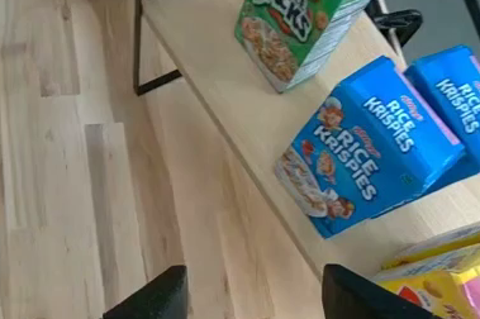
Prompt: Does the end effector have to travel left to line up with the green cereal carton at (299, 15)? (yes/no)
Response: no

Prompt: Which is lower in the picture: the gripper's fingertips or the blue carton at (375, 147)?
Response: the gripper's fingertips

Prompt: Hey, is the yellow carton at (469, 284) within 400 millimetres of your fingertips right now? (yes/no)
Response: yes

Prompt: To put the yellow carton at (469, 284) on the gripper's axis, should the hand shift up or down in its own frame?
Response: down

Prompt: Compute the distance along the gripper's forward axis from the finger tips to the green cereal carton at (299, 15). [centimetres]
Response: 22.3

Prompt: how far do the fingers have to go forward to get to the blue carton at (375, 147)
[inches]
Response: 5.2

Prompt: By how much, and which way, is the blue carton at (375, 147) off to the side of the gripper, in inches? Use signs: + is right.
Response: 2.9

